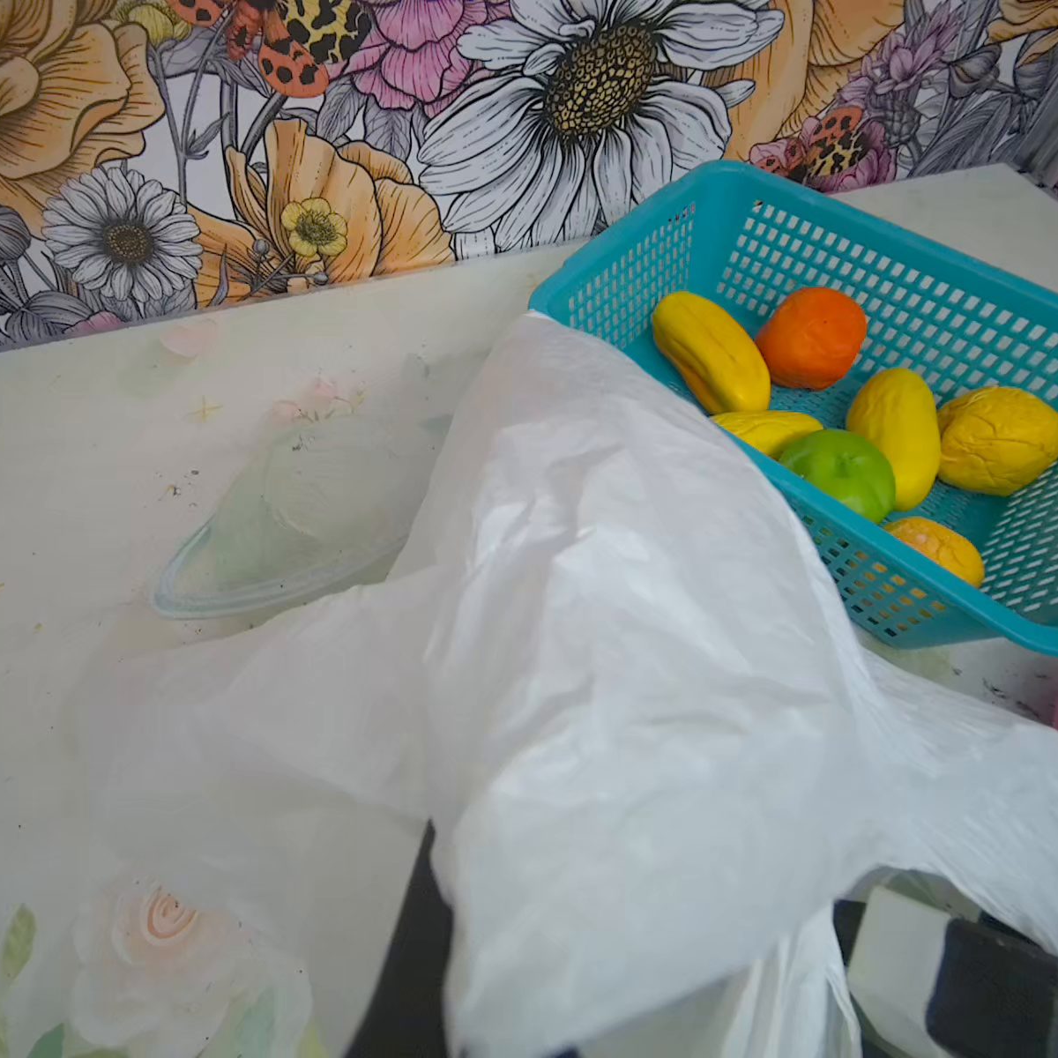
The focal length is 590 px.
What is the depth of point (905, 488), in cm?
40.5
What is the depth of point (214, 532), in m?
0.446
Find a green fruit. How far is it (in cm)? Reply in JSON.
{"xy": [839, 460], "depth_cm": 37.8}
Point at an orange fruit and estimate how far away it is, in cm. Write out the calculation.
Position in the image: (810, 339)
Edge pixels: (775, 310), (849, 369)
Size in the image = sqrt((849 - 775)^2 + (369 - 310)^2) = 95 px
Physical size ≈ 6.9 cm
Distance from the camera = focal length * physical size / size in the image = 590 * 6.9 / 95 = 42.9 cm
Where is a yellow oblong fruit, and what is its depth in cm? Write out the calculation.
Position in the image: (892, 413)
Edge pixels: (871, 378), (932, 484)
Size in the image = sqrt((932 - 871)^2 + (484 - 378)^2) = 122 px
Physical size ≈ 8.4 cm
Distance from the camera = focal length * physical size / size in the image = 590 * 8.4 / 122 = 40.6 cm
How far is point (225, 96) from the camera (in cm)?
47.7
